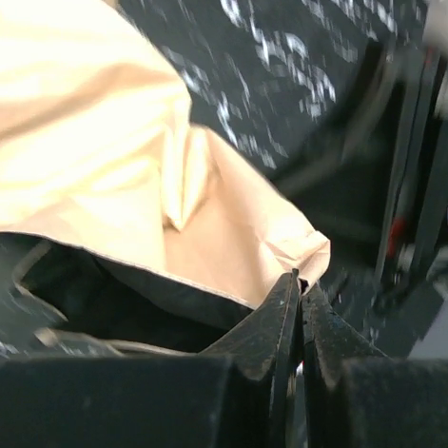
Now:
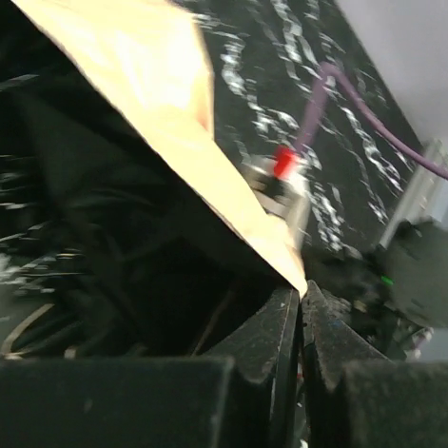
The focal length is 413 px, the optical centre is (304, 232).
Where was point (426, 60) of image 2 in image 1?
out of view
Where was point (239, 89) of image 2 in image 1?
[237, 18]
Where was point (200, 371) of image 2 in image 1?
on the gripper
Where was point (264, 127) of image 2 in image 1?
[269, 57]
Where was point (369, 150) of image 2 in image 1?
hidden
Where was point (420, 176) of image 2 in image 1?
out of view
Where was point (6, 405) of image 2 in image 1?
on the gripper
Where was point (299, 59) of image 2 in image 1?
out of view
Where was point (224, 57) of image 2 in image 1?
out of view
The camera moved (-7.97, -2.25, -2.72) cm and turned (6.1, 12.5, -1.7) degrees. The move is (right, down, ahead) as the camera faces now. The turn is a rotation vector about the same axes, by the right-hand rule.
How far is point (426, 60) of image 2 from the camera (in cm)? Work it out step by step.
Match in image 1: out of view, so can't triangulate
Depth ≈ 59.3 cm
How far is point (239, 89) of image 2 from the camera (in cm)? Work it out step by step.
Match in image 1: (237, 18)
Lens distortion: small
With the camera's turn undone = (237, 18) rotated by (-6.1, -12.5, 1.7) degrees = (151, 57)
Disparity in x = 151 - 239 = -88 px
Pixels from centre = 151 - 304 = -153 px
Depth = (focal length × move right - pixels from centre × move ahead) / disparity = (413 × (-7.97) - (-153) × (-2.72)) / (-88) = (-3291.61 - 416.16) / (-88) = -3707.77 / (-88) = 42.1 cm
